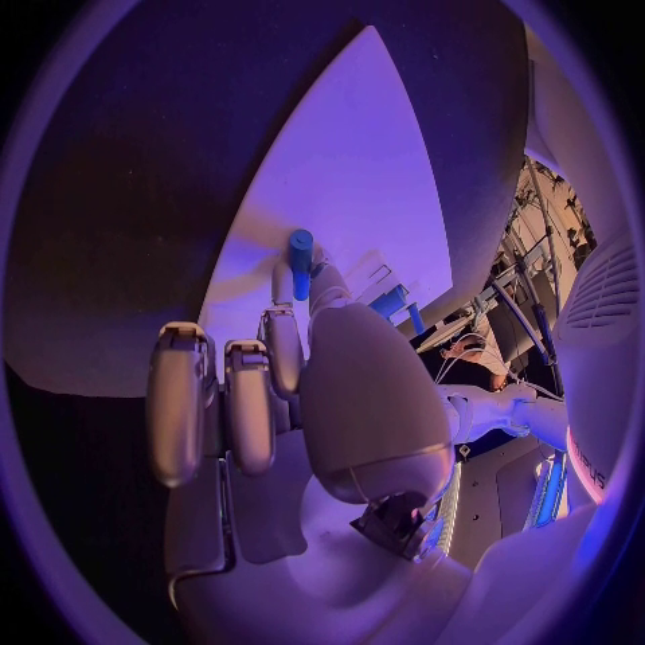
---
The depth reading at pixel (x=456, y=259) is 22.4 centimetres.
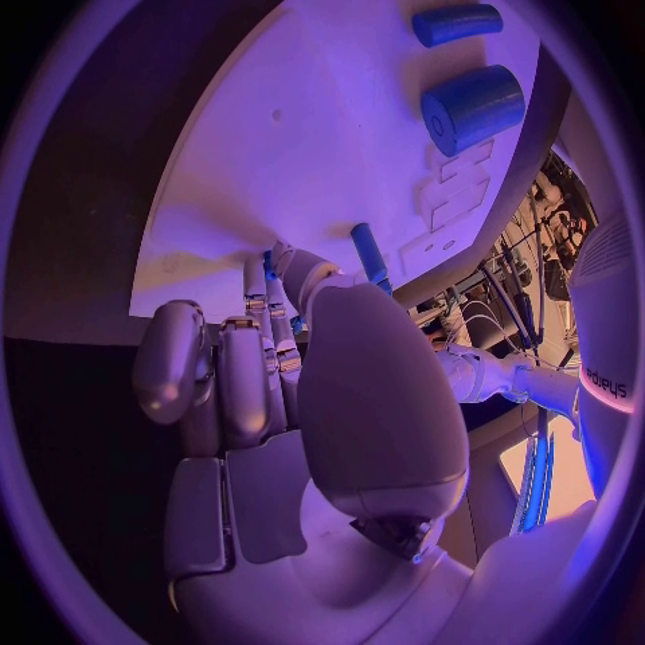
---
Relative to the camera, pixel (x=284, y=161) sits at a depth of 8.5 centimetres.
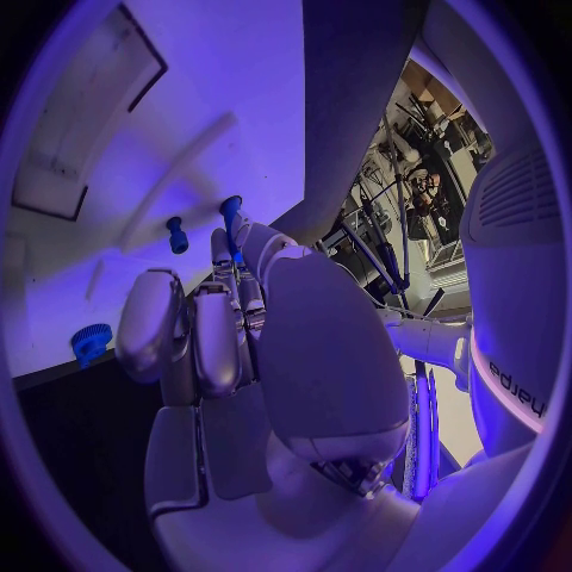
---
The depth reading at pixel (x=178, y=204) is 9.5 centimetres.
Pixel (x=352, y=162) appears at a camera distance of 21.4 centimetres.
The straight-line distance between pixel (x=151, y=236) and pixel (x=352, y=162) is 27.4 centimetres.
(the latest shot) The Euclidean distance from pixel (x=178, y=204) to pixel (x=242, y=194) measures 6.0 centimetres.
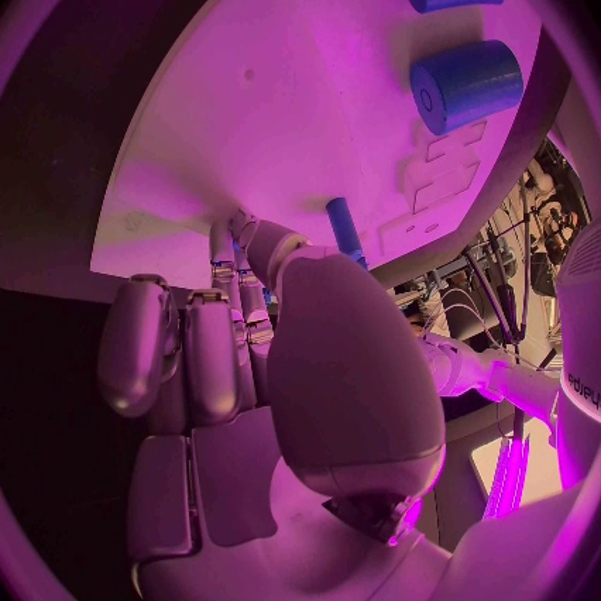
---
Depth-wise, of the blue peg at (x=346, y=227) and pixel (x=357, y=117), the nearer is pixel (x=357, y=117).
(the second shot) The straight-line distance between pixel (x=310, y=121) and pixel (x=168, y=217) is 9.2 centimetres.
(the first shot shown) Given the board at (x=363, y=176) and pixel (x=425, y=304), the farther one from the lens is pixel (x=425, y=304).
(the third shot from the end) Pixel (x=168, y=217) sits 8.1 centimetres from the camera.
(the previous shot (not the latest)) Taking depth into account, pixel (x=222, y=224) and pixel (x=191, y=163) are 7.5 centimetres apart.
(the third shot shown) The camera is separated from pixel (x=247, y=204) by 15.5 centimetres.
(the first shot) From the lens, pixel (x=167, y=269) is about 9.2 centimetres away.
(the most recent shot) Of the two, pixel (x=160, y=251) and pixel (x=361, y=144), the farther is pixel (x=160, y=251).
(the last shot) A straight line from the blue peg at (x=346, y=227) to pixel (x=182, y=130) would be 10.9 centimetres long.
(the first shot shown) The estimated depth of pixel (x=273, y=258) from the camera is 11.9 centimetres.
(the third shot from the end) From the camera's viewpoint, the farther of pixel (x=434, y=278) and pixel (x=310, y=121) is pixel (x=434, y=278).
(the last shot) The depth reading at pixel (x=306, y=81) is 6.5 centimetres.
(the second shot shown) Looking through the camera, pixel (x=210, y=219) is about 9.7 centimetres away.
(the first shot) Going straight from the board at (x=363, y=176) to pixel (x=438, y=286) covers 27.6 centimetres.
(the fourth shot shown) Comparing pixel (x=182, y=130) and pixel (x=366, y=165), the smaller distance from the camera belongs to pixel (x=182, y=130).
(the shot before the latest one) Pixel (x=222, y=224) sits 15.3 centimetres from the camera.
